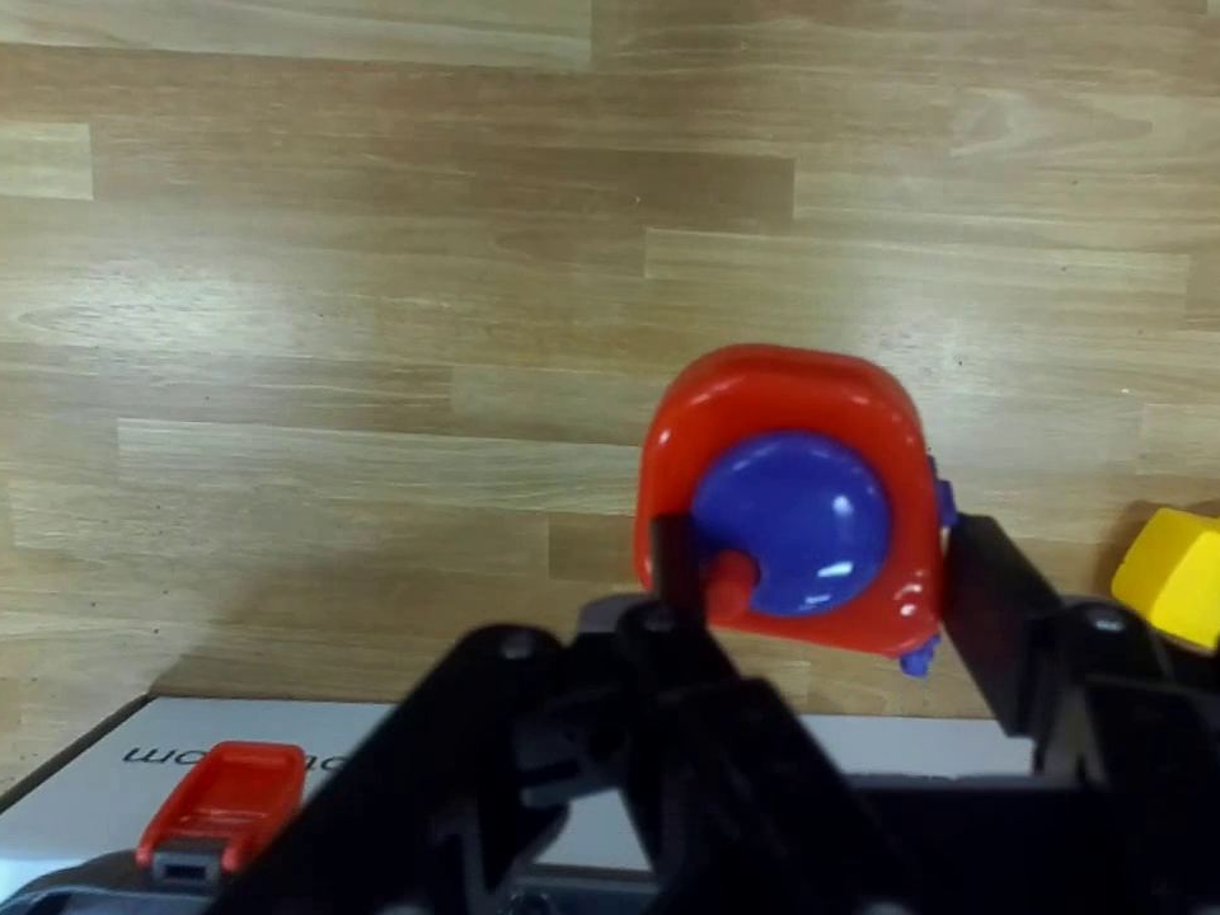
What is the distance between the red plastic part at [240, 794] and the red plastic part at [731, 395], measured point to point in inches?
7.3in
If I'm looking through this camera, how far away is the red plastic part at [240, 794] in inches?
9.9in
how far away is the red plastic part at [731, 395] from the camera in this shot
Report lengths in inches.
6.2in
